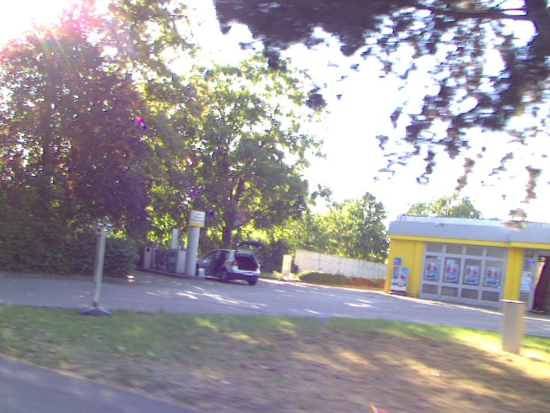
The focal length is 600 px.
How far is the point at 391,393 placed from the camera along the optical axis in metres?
6.92

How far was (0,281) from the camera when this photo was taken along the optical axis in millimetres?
17720

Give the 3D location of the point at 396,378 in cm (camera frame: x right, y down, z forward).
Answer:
(164, 223, 790)

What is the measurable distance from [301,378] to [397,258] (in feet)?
87.2

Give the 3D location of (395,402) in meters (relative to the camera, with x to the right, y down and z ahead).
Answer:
(1.33, 2.08, 6.47)

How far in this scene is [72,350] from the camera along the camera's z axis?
7.27 m

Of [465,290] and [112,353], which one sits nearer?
[112,353]

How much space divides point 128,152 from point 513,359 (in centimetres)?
1577

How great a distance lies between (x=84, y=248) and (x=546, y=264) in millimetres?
23321

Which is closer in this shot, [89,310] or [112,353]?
[112,353]

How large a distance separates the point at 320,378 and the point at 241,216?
3017cm

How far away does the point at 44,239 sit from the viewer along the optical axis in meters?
18.9

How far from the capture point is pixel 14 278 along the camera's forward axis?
59.9ft

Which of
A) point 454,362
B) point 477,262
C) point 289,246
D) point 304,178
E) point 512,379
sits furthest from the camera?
point 289,246

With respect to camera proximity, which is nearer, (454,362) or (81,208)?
(454,362)

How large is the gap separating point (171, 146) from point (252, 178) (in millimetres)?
10739

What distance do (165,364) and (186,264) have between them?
62.8 ft

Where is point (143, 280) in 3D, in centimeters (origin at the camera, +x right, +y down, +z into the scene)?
(-564, 304, 2521)

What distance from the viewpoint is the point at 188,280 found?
84.0 feet

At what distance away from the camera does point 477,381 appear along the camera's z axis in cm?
813

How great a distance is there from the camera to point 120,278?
65.9 feet

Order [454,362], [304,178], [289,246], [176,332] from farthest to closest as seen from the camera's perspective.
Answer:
1. [289,246]
2. [304,178]
3. [176,332]
4. [454,362]

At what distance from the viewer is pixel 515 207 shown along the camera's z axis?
11510 millimetres
